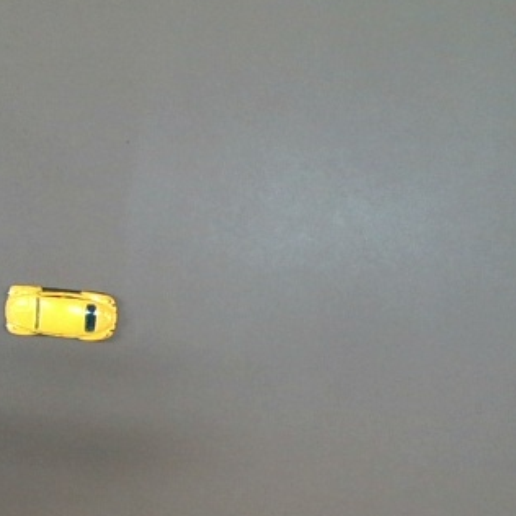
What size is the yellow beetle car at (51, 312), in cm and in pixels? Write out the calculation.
Actual size ≈ 10.2 cm
Edge pixels: (5, 309), (116, 317)
Apparent size = √((116 − 5)² + (317 − 309)²) = 111 px
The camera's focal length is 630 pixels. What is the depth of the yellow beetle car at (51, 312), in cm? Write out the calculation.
Distance = focal length × actual size ÷ apparent size = 630 × 10.2 ÷ 111 = 57.9 cm
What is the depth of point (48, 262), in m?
0.612
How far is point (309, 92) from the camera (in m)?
0.591
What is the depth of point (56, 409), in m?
0.629
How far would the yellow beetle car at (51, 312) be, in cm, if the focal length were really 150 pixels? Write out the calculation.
Distance = focal length × actual size ÷ apparent size = 150 × 10.2 ÷ 111 = 13.8 cm
